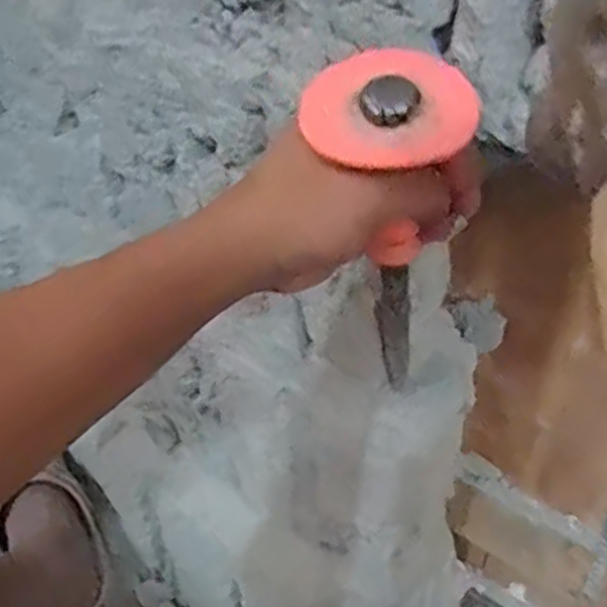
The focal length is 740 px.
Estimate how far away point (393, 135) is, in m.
0.377
